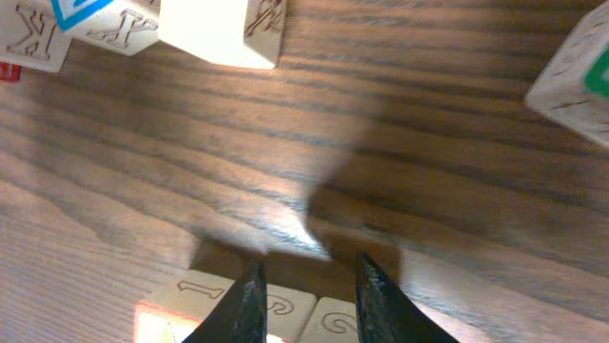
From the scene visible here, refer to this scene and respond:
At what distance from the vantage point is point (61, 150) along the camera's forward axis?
0.154 metres

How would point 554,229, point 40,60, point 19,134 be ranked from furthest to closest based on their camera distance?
1. point 19,134
2. point 40,60
3. point 554,229

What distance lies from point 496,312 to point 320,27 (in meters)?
0.116

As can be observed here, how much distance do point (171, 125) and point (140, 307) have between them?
7.3cm

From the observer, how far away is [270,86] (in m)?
0.120

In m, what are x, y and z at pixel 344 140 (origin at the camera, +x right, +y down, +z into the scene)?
(0.016, -0.011, 0.113)

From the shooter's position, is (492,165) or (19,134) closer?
(492,165)

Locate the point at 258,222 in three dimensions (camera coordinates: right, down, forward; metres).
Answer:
(-0.017, 0.021, 0.125)

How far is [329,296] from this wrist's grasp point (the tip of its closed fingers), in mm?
30

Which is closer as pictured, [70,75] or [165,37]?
[165,37]

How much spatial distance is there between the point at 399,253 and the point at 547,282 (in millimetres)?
46

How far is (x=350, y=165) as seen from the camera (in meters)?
0.113

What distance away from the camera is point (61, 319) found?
0.533 ft

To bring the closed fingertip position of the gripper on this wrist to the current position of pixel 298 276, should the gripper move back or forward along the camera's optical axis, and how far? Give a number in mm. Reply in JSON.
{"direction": "forward", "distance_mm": 27}

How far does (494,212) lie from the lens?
3.97 inches

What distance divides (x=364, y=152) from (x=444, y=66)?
0.127ft

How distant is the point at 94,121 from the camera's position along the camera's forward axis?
0.479 feet

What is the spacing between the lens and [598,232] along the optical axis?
0.093m

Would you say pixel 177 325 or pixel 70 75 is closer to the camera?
pixel 177 325

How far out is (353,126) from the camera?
11.2 centimetres

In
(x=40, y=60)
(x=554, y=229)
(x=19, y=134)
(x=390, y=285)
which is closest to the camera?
(x=390, y=285)

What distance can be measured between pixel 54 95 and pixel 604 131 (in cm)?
21.8

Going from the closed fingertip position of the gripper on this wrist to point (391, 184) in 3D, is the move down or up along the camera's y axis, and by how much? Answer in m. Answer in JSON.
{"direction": "up", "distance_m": 0.030}

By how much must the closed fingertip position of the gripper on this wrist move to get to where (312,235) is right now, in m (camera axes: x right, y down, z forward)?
(0.005, -0.010, 0.024)

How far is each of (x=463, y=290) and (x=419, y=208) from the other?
3.2cm

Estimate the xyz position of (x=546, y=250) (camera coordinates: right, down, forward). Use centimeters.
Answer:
(7.8, 2.5, 9.7)

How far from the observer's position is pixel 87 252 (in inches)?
6.05
